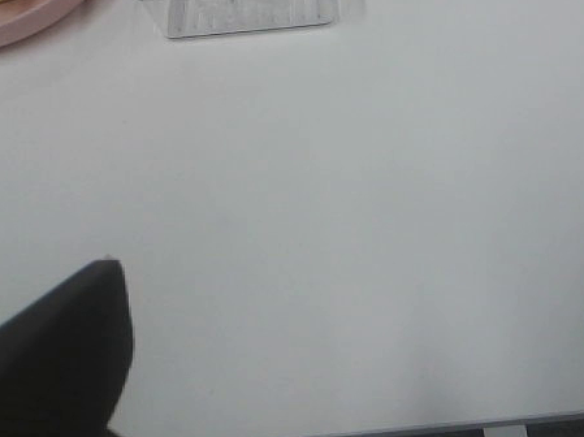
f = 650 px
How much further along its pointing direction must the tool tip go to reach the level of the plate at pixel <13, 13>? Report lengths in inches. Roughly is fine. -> 15 inches
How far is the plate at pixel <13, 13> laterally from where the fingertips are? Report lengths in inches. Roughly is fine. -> left 9 inches
